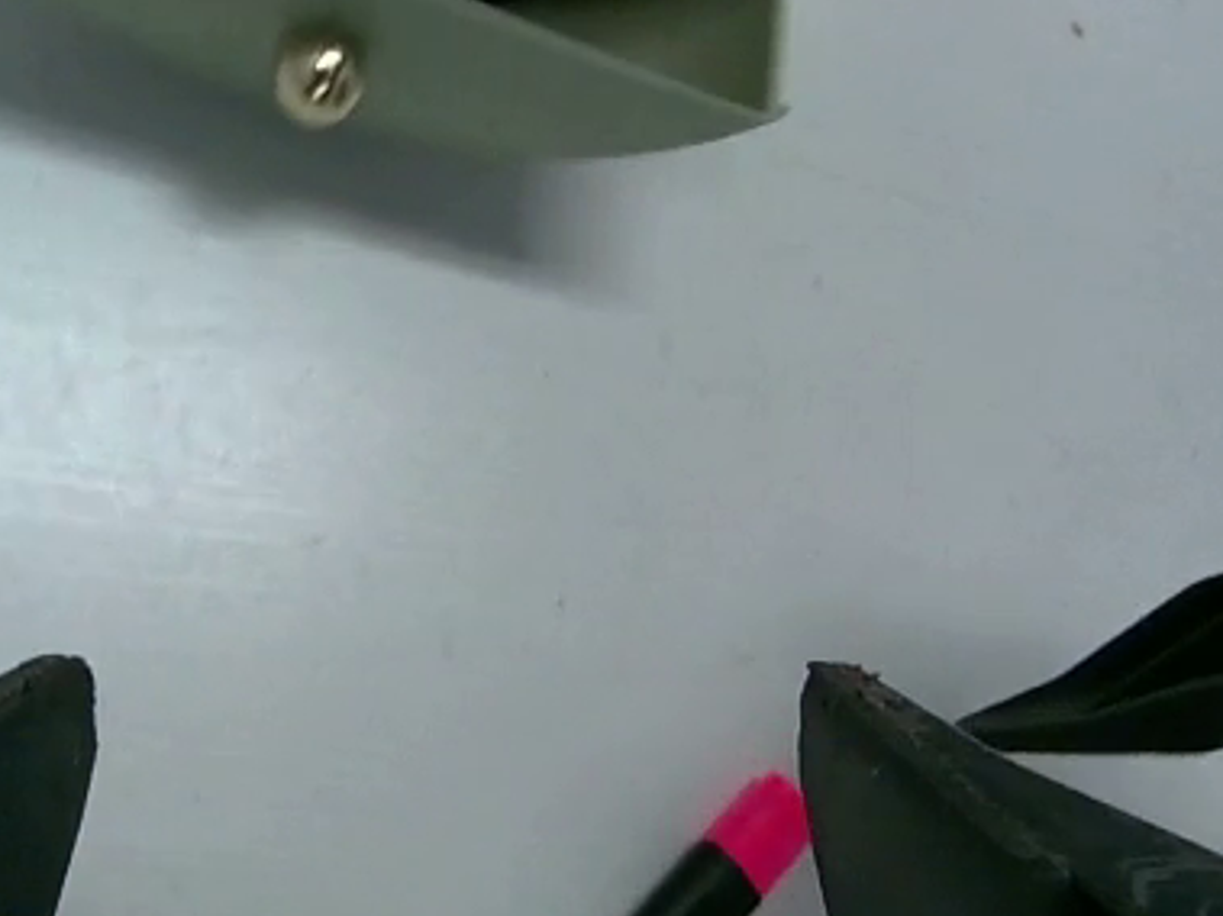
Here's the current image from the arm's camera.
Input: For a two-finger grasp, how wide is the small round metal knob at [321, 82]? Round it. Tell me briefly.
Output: My estimate is 2 cm.
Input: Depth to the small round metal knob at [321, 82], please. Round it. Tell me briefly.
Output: Looks like 30 cm.
